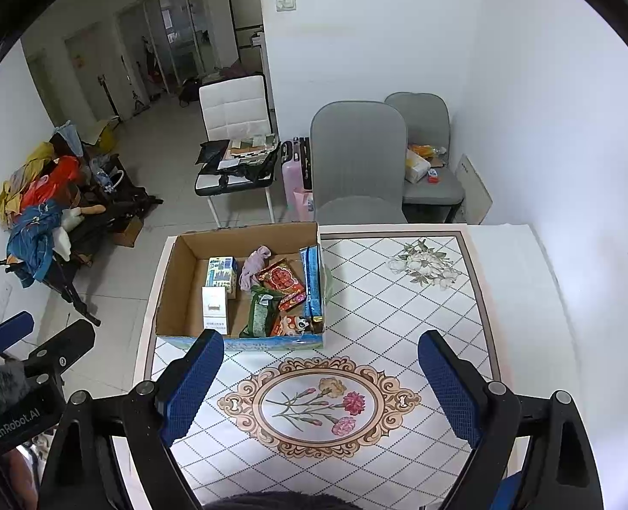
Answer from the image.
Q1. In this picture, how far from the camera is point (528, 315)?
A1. 50.9 centimeters

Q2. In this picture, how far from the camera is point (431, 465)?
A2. 36.0 centimeters

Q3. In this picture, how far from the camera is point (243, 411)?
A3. 45.2 centimeters

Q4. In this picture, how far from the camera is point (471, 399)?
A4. 6.4 centimeters

